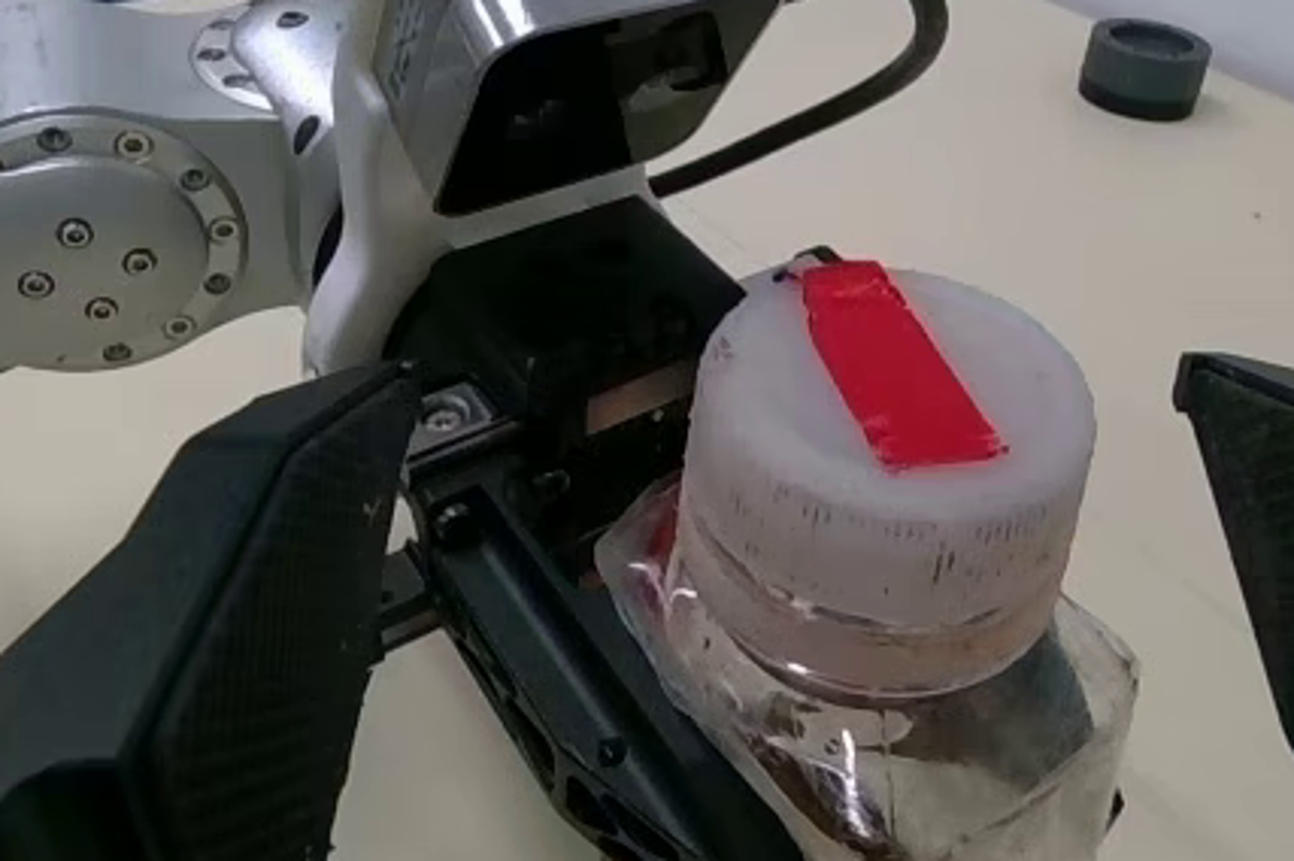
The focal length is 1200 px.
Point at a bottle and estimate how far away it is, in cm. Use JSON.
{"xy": [871, 604], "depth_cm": 10.7}
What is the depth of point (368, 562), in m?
0.089
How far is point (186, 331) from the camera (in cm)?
23.9
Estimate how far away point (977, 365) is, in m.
0.118
